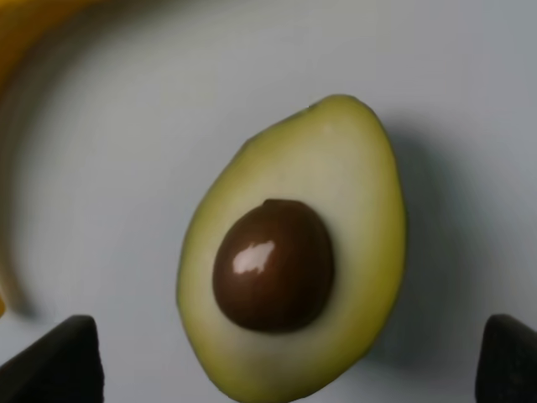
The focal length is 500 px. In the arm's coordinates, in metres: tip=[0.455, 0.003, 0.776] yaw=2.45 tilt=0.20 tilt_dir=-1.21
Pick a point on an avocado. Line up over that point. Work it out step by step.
Avocado: pixel (293, 253)
Spot straight below the gripper: (293, 309)
Gap right in the image ≈ 0.000 m
Gap up in the image ≈ 0.014 m
Image right, in the arm's axes = (cos(yaw), sin(yaw)) = (cos(2.45), sin(2.45)) = (-0.770, 0.638)
Image up, in the arm's axes = (-sin(yaw), cos(yaw)) = (-0.638, -0.770)
Move = gap right × image right + gap up × image up = 0.000 × (-0.770, 0.638) + 0.014 × (-0.638, -0.770) = (-0.009, -0.011) m
Target = tip + move = (0.455, 0.003) + (-0.009, -0.011) = (0.446, -0.008) m
Length of the move = √((-0.009)² + (-0.011)²) = 0.014 m
Lined up before the move (within 0.02 m)? 0.014 < 0.02, so yes
